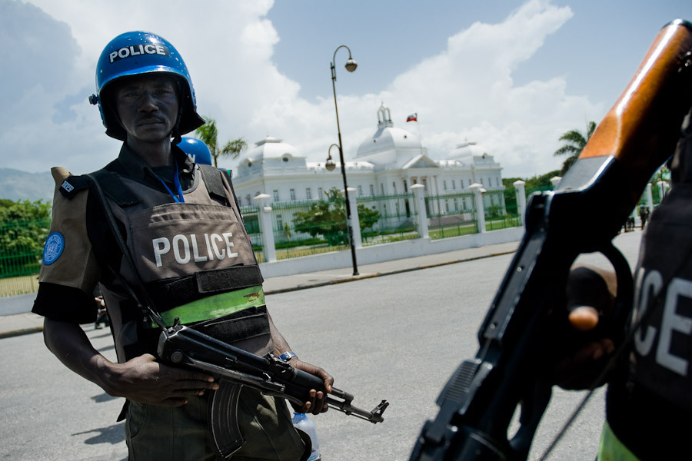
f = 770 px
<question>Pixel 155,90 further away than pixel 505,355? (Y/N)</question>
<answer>Y</answer>
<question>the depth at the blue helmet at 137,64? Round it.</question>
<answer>6 ft</answer>
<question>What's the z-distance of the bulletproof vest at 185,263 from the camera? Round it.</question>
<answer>6 ft</answer>
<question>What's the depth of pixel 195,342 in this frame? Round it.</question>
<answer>6 ft</answer>
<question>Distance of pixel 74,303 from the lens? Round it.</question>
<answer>6 ft</answer>
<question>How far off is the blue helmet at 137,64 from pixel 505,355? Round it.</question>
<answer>4 ft</answer>
